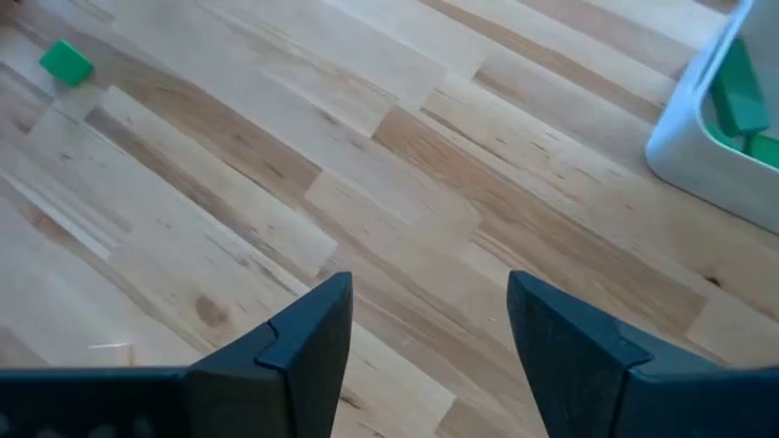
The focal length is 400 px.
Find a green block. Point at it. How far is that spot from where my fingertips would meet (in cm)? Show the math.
Where the fingertips would meet: pixel (435, 287), depth: about 10.9 cm
Green block: pixel (66, 62), depth: about 37.7 cm
Ahead = object depth - fingertip depth = 37.7 - 10.9 = 26.8 cm
Right of the fingertips: about -32.8 cm
Down from the fingertips: about -17.0 cm
Distance = sqrt(ahead^2 + right^2 + down^2) = sqrt(26.8^2 + (-32.8)^2 + (-17.0)^2) = 45.6 cm
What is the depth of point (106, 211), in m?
0.36
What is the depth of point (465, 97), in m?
0.34
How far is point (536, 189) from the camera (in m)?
0.32
